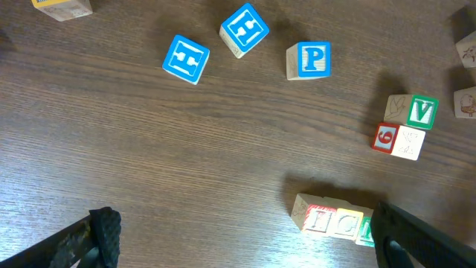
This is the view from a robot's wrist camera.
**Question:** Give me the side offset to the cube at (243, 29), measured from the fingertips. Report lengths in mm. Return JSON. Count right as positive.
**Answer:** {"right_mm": 5}

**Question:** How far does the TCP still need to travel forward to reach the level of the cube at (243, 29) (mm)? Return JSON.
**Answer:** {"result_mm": 148}

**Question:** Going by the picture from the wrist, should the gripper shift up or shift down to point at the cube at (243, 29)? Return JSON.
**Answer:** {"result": "up"}

